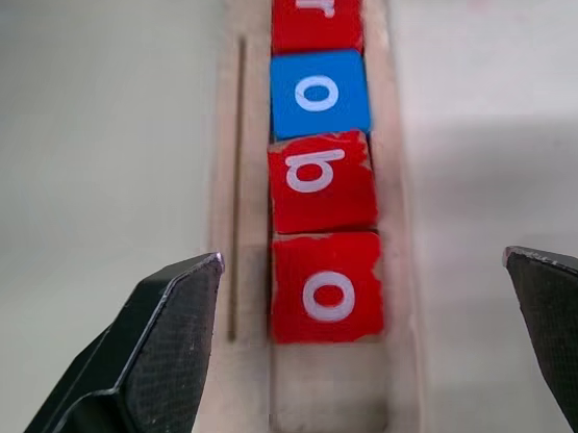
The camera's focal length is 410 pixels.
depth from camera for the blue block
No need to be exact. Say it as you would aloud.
thirteen centimetres
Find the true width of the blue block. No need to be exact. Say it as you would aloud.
three centimetres
